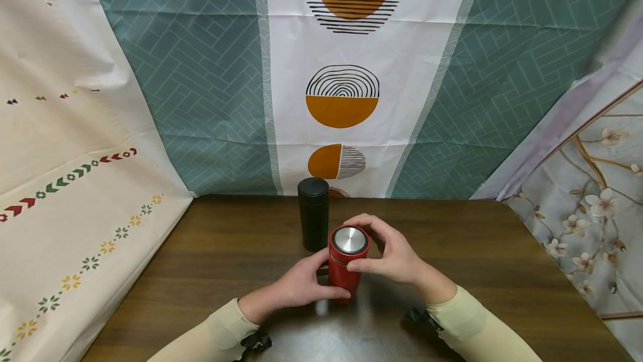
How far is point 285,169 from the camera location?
62.4 centimetres

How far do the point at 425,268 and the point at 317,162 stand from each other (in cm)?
36.3

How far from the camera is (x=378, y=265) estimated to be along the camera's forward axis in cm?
35.9

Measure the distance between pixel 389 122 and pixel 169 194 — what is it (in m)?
0.601

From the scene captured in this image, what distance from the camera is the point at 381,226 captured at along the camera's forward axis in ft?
1.267

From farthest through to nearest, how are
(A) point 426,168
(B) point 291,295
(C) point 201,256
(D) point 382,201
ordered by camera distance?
1. (D) point 382,201
2. (A) point 426,168
3. (C) point 201,256
4. (B) point 291,295

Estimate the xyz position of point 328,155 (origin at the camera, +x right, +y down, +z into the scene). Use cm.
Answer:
(1.0, -7.3, 60.1)

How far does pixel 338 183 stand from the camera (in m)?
0.700

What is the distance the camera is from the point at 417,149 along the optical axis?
2.072 ft

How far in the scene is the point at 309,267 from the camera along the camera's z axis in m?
0.430

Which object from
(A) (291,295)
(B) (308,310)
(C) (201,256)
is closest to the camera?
(A) (291,295)

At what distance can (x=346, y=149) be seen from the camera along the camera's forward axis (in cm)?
58.9

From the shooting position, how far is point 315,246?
562 mm

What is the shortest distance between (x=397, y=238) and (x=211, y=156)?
1.615 feet

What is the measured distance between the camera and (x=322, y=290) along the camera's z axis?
41.8 cm

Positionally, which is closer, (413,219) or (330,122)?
(330,122)

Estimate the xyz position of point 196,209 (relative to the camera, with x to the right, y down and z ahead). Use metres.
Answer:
(-0.391, 0.095, 0.722)

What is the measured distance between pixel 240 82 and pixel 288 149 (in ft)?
0.618

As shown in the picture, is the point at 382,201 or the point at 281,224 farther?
the point at 382,201

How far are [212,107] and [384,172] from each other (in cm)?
47.0

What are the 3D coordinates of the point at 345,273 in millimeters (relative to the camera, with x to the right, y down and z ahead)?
(37, 180, 419)

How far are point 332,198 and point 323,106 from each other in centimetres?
36.3
